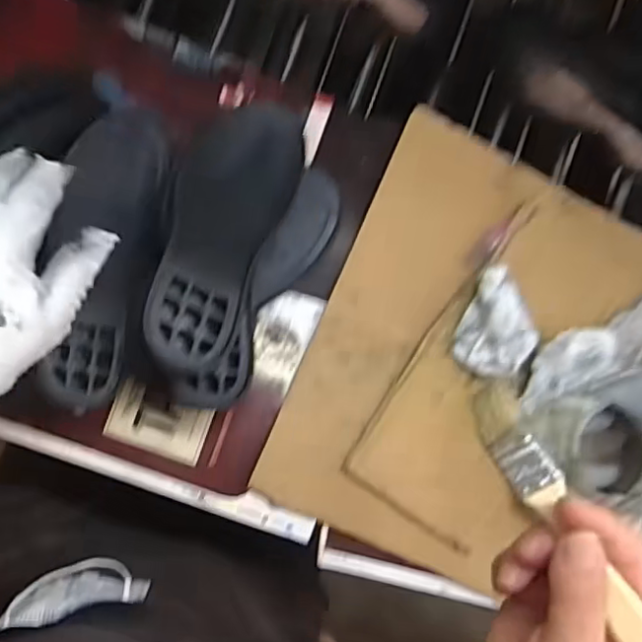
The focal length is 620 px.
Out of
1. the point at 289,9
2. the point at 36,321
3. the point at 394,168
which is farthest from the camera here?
the point at 289,9

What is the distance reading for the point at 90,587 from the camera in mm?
378

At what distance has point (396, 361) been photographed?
1.546 feet

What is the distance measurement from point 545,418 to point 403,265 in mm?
153

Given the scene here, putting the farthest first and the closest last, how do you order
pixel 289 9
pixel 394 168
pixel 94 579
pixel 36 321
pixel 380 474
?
pixel 289 9, pixel 394 168, pixel 380 474, pixel 94 579, pixel 36 321

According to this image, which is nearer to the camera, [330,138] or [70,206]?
[70,206]

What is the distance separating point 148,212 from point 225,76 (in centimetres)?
13.8

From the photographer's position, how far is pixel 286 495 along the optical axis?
1.416 ft

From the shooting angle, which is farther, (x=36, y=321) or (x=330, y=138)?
(x=330, y=138)

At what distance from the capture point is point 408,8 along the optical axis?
55.9 cm

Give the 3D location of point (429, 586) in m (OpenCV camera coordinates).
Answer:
(0.083, 0.204, 0.460)

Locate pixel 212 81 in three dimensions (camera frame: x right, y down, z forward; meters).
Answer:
(-0.087, -0.181, 0.509)

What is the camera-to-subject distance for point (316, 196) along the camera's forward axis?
48.3 centimetres

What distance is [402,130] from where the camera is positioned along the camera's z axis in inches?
20.29

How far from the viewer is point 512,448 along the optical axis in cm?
29.8

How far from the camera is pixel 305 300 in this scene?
47.9 cm

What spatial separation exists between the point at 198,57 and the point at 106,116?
0.372ft

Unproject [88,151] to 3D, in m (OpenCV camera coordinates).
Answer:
(-0.156, -0.111, 0.421)

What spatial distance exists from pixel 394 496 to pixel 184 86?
1.154ft

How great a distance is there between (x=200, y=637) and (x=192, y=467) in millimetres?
119

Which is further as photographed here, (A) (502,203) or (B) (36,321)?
(A) (502,203)

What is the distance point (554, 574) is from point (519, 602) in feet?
0.185

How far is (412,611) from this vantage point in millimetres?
1100
